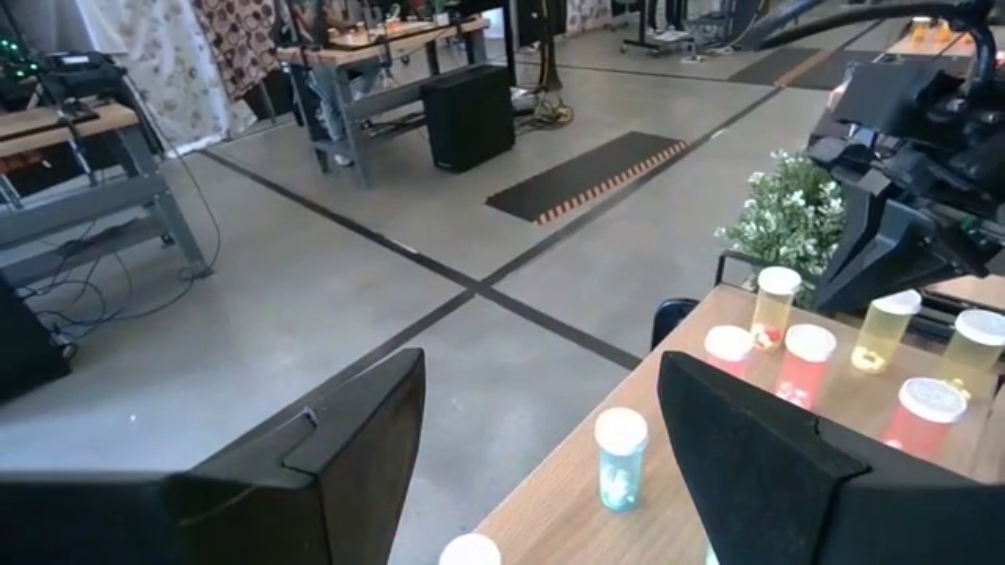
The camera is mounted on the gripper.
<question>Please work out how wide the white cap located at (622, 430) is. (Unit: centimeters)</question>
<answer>about 2.6 cm</answer>
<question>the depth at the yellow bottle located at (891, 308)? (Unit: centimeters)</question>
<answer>about 33.7 cm</answer>
